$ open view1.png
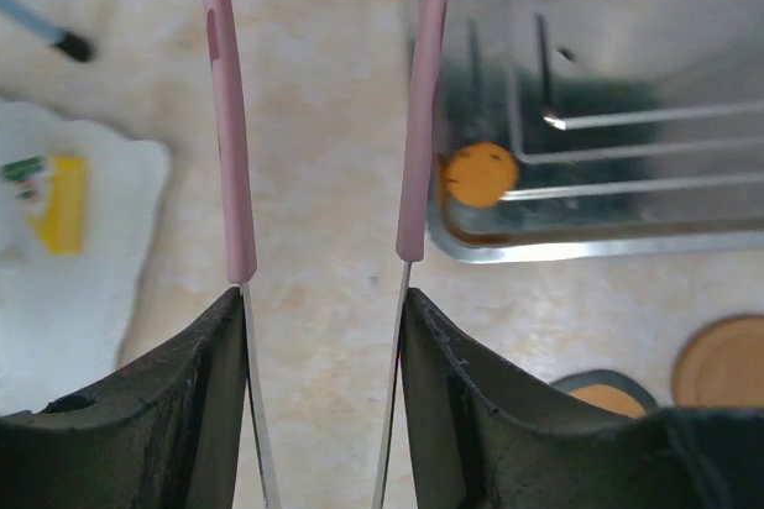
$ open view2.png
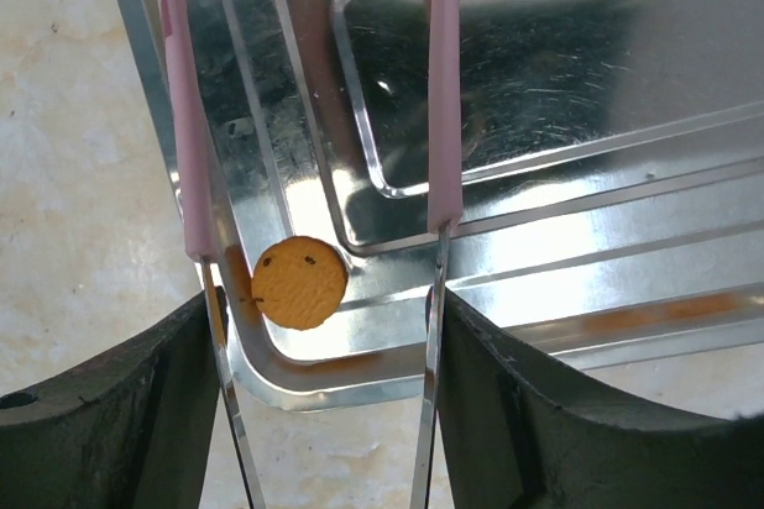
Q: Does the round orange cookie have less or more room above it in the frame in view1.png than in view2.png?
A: Less.
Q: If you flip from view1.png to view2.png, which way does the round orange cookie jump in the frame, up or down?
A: Down.
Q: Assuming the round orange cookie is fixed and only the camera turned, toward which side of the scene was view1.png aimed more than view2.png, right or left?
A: Left.
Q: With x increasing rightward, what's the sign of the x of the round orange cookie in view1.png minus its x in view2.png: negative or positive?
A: Positive.
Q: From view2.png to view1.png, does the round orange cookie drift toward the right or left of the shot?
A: Right.
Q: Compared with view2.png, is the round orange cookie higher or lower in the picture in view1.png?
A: Higher.
